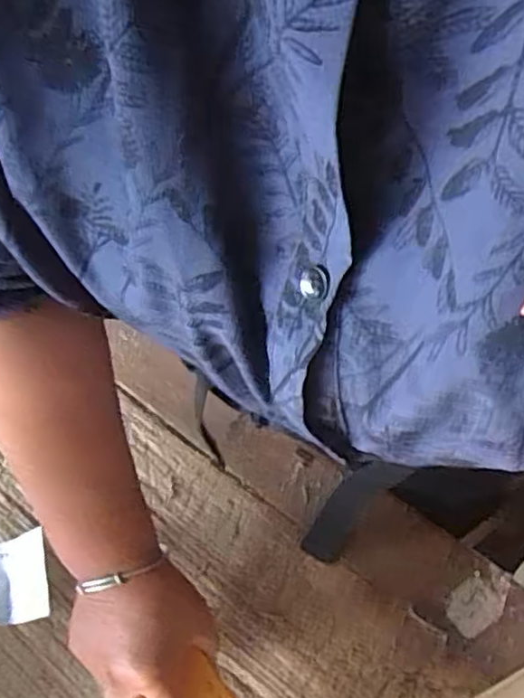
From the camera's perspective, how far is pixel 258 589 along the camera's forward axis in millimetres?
572

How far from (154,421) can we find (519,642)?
38.8cm

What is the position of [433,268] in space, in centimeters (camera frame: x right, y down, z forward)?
(5.2, -2.4, 21.4)

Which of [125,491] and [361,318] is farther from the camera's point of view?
[125,491]

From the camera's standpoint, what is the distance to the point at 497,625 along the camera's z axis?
0.57 meters

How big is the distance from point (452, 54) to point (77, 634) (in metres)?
0.40

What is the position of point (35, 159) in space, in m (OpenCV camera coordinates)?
(-0.080, -0.065, 0.231)

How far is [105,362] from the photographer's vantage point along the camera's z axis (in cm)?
41.0

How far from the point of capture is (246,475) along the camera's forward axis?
0.64 meters

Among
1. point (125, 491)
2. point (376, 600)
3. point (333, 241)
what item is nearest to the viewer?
point (333, 241)

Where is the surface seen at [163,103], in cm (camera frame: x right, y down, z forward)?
(-3.0, -7.1, 19.9)

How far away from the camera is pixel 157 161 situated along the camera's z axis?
0.687ft

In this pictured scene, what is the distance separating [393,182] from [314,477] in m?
0.46

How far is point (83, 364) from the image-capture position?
394 millimetres

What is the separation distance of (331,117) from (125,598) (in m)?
0.33

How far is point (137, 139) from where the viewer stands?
0.20 m

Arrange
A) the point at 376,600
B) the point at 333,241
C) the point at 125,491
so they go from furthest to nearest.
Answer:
the point at 376,600
the point at 125,491
the point at 333,241

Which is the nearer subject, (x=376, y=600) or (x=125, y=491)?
(x=125, y=491)

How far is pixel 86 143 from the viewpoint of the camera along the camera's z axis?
22.9 centimetres

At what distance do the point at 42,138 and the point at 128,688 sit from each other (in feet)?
1.11

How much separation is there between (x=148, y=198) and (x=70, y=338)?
0.19 m

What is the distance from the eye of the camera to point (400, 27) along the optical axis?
6.99 inches

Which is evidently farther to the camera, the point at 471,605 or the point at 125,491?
the point at 471,605
